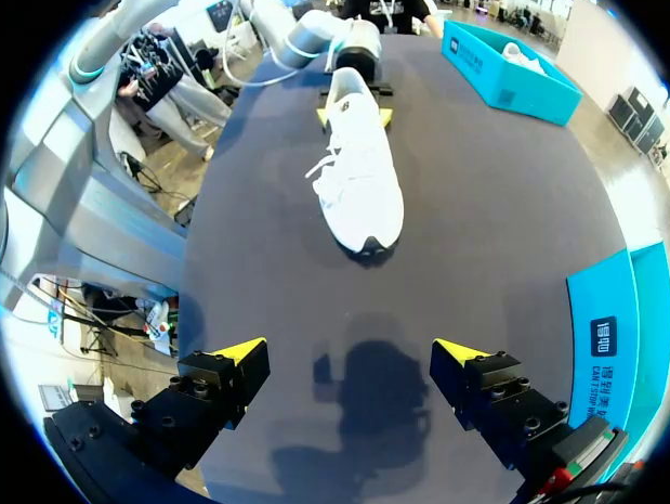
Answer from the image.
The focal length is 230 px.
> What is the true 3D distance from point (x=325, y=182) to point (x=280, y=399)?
10.9 in
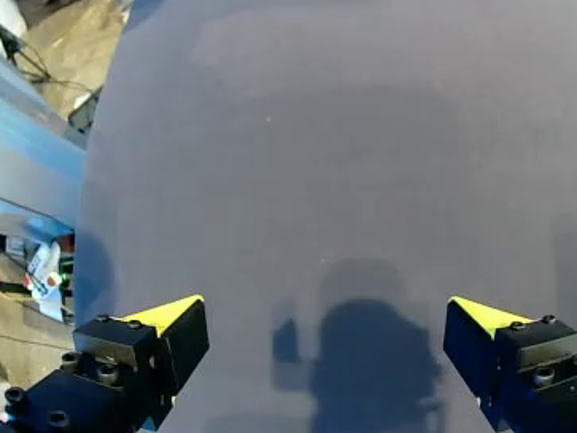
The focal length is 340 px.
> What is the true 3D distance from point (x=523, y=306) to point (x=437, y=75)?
9.3 in
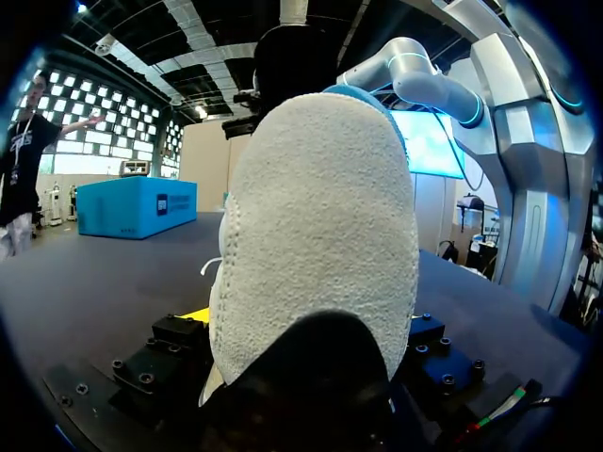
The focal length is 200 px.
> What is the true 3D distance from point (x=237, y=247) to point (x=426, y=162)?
78.6 in
